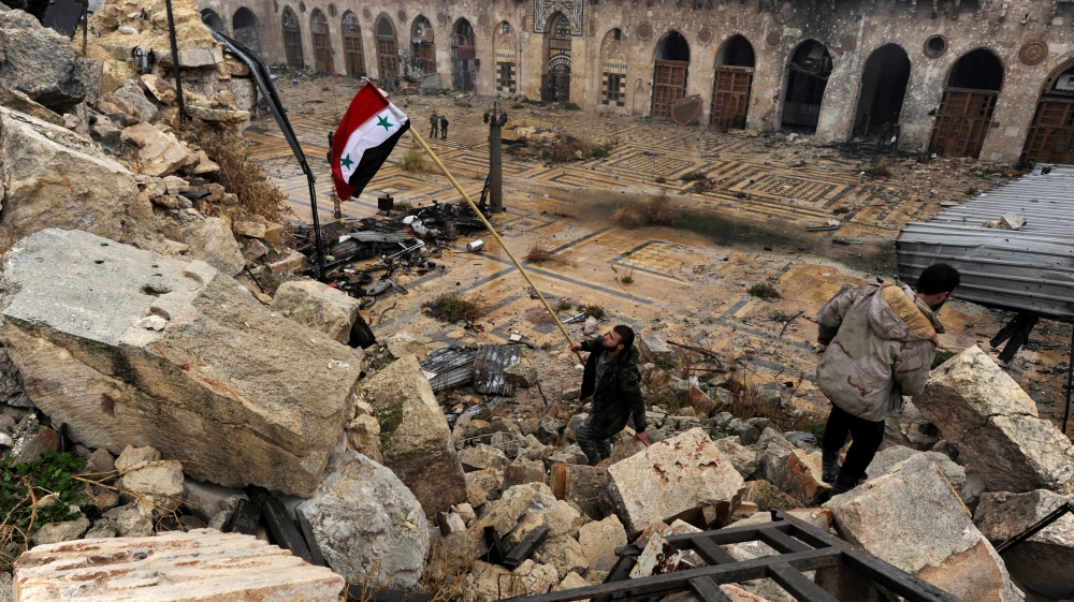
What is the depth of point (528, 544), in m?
3.35
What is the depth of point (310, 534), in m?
2.75
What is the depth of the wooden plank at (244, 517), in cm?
269.4
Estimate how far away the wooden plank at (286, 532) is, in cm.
268.8
